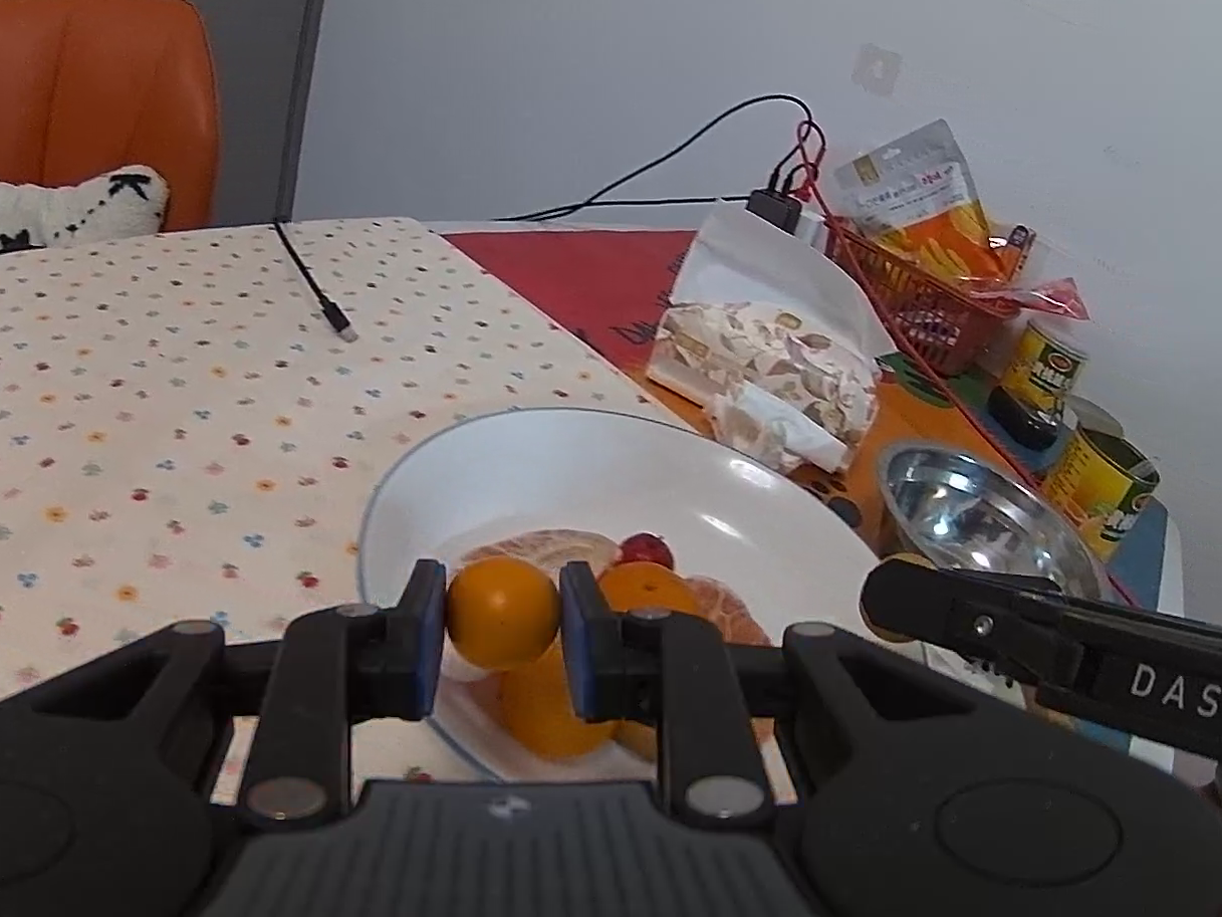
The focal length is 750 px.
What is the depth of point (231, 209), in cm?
174.2
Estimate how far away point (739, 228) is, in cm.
39.6
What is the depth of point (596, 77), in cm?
103.1
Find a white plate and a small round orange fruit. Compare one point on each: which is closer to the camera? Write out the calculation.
White plate: pixel (551, 467), depth ≈ 30.7 cm
Small round orange fruit: pixel (501, 599), depth ≈ 13.6 cm
Comparison: 13.6 < 30.7
Closer to the camera: small round orange fruit
